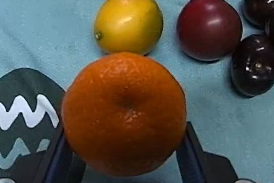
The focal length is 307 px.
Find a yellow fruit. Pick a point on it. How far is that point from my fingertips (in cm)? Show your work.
Where the fingertips would meet: pixel (122, 130), depth: about 13.1 cm
Yellow fruit: pixel (128, 22), depth: about 16.3 cm
Ahead = object depth - fingertip depth = 16.3 - 13.1 = 3.2 cm
Right of the fingertips: about 0.3 cm
Down from the fingertips: about -5.0 cm
Straight-line distance = sqrt(ahead^2 + right^2 + down^2) = sqrt(3.2^2 + 0.3^2 + (-5.0)^2) = 5.9 cm
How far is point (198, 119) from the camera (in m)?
0.174
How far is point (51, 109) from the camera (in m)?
0.174
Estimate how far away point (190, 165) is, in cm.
9.5
